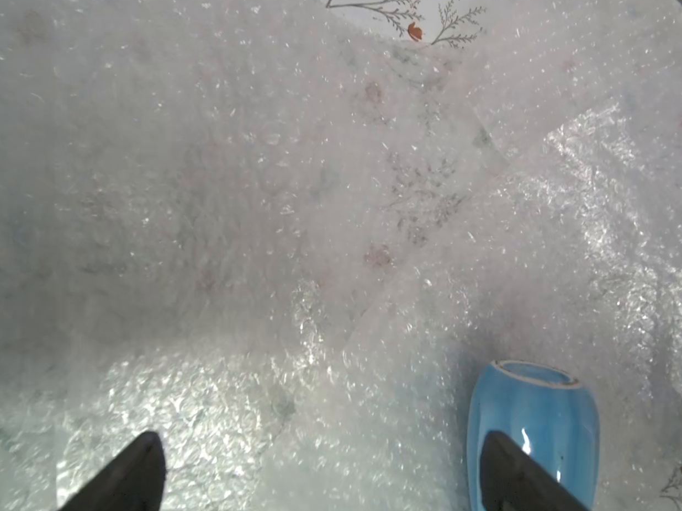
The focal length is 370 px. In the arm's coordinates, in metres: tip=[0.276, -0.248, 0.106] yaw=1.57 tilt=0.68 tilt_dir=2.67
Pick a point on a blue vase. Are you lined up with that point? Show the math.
Blue vase: pixel (527, 401)
Spot straight below the gripper: (261, 374)
Gap right in the picture ≈ 0.118 m
Gap up in the picture ≈ -0.011 m
Picture right, in the arm's axes = (cos(yaw), sin(yaw)) = (cos(1.57), sin(1.57)) = (0.001, 1.000)
Picture up, in the arm's axes = (-sin(yaw), cos(yaw)) = (-1.000, 0.001)
Move = gap right · picture right + gap up · picture up = 0.118 · (0.001, 1.000) + (-0.011) · (-1.000, 0.001) = (0.011, 0.118) m
Target = tip + move = (0.276, -0.248) + (0.011, 0.118) = (0.287, -0.130) m
Length of the move = √(0.011² + 0.118²) = 0.119 m
Lined up (within 0.02 m)? 0.119 ≥ 0.02, so no
